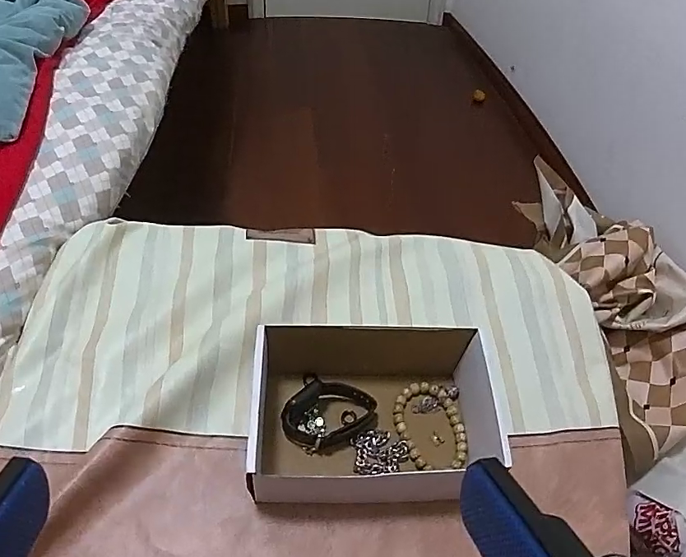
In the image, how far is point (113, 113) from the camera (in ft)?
2.232

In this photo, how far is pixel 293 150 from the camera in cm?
141.2

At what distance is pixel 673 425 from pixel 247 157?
3.995 feet

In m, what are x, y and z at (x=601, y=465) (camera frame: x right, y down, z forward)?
(0.244, 0.162, 0.397)

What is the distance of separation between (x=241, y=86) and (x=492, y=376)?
155.7cm

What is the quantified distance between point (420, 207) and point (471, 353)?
3.082ft

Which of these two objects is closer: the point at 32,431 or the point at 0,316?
the point at 32,431

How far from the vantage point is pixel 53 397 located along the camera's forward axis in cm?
37.8

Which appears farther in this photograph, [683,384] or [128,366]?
[683,384]

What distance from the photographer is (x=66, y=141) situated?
0.601m

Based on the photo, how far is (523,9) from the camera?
58.97 inches

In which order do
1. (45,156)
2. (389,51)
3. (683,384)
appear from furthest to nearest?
1. (389,51)
2. (683,384)
3. (45,156)

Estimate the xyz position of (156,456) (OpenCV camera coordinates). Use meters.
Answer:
(-0.144, 0.141, 0.360)

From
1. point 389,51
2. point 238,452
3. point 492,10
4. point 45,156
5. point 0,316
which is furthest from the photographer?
point 389,51

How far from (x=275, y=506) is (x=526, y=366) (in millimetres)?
266

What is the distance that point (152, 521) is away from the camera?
327 millimetres

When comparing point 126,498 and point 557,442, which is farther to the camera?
point 557,442

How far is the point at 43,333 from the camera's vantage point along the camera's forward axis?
41.6cm

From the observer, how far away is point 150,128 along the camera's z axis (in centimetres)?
73.4

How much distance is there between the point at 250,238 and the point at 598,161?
1103 mm

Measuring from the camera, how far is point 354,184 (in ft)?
4.382

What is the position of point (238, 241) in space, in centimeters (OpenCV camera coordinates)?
(-10.9, -3.9, 52.1)

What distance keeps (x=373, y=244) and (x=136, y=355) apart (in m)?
0.266
